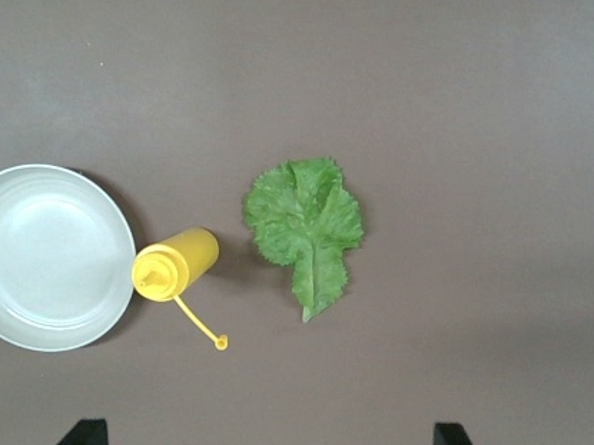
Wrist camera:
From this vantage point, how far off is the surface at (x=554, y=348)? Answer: 58.5 centimeters
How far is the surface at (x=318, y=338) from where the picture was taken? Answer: 60.0 centimeters
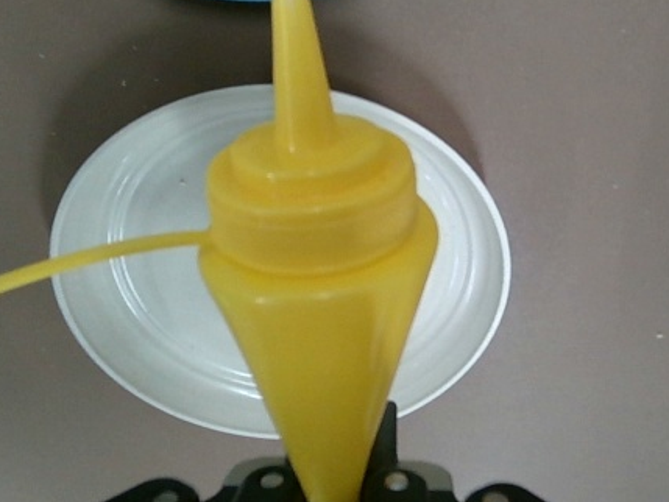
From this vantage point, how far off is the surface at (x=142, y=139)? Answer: 23.2 centimeters
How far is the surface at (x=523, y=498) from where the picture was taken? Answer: 11.0 centimeters
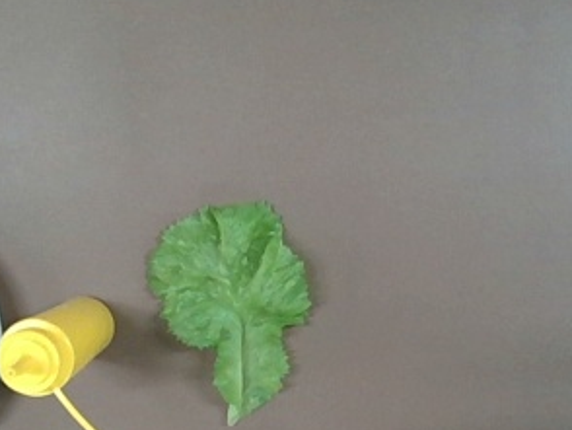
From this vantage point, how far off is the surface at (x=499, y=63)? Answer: 58.6 centimeters
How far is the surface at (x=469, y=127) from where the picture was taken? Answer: 58.6 centimeters
